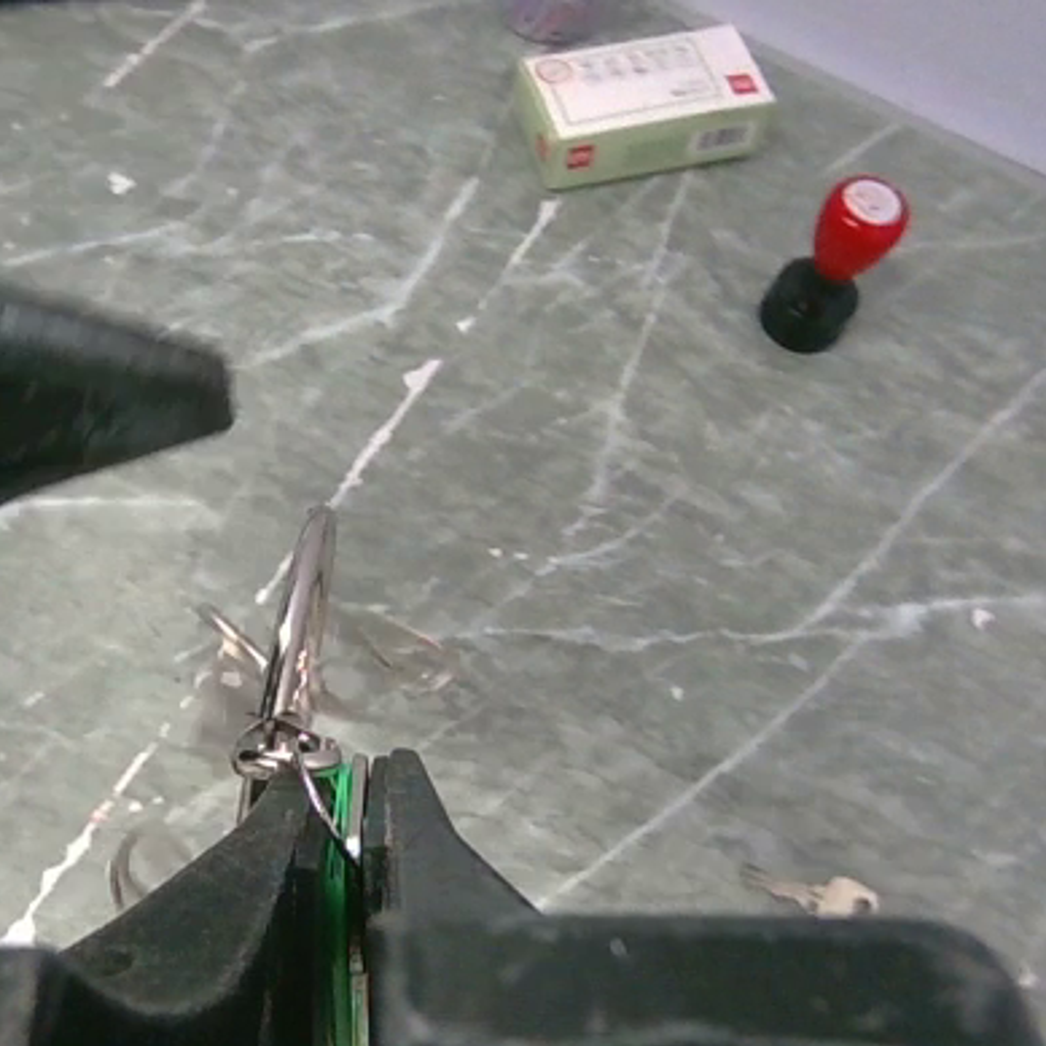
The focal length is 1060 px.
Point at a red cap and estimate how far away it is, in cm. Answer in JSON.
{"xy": [864, 216], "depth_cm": 42.8}
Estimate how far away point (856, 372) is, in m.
0.49
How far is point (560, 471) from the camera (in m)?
0.46
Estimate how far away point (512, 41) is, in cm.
55.7
